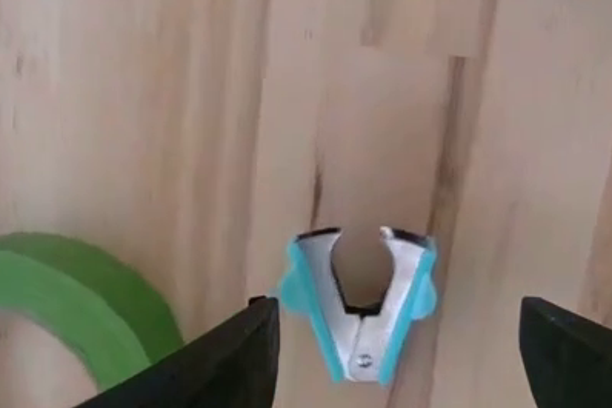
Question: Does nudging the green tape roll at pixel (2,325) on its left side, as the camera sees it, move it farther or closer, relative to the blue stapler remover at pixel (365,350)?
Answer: closer

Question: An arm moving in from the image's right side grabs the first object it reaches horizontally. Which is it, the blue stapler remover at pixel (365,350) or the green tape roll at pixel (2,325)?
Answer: the blue stapler remover

